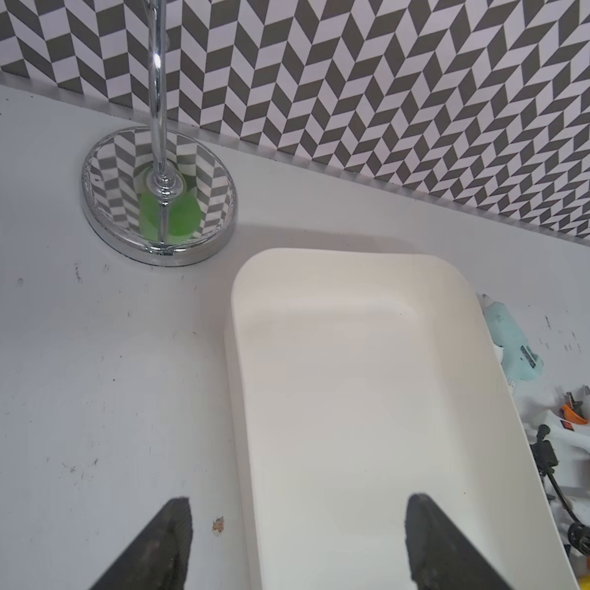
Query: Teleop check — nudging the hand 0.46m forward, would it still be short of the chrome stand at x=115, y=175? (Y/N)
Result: N
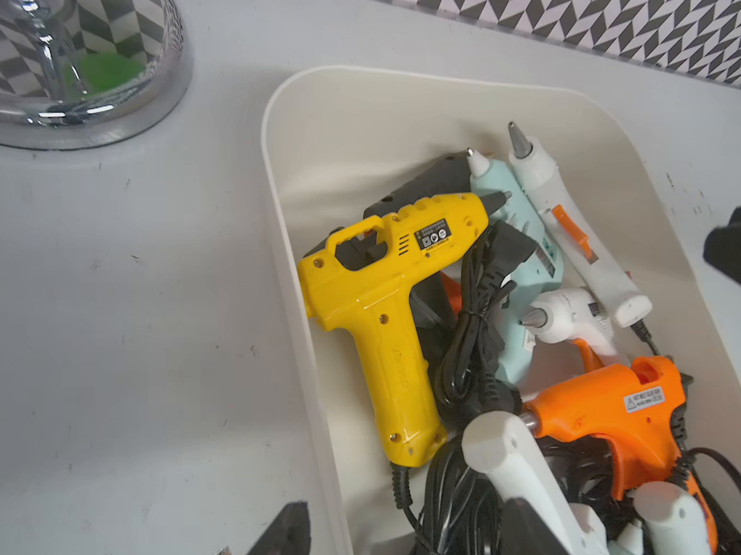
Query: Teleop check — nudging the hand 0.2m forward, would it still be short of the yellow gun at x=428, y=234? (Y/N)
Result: N
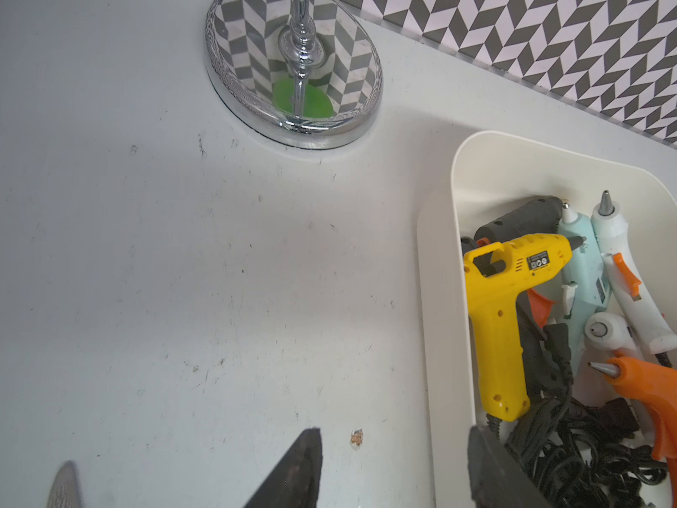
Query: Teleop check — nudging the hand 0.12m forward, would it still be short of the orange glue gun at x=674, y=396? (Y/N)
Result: N
